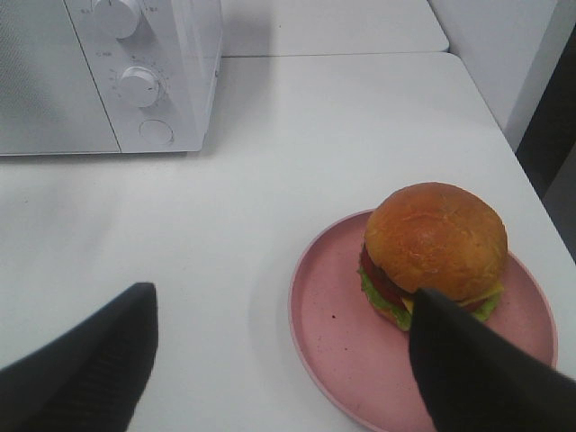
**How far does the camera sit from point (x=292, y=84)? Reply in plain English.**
63.1 centimetres.

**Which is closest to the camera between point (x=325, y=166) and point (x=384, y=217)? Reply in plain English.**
Point (x=384, y=217), it seems.

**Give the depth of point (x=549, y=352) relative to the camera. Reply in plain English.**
Roughly 34.0 centimetres from the viewpoint.

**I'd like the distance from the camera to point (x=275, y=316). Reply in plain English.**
The depth is 38.5 centimetres.

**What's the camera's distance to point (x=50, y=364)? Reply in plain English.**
Point (x=50, y=364) sits about 7.6 centimetres away.

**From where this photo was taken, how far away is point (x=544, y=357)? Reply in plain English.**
About 33.8 centimetres.

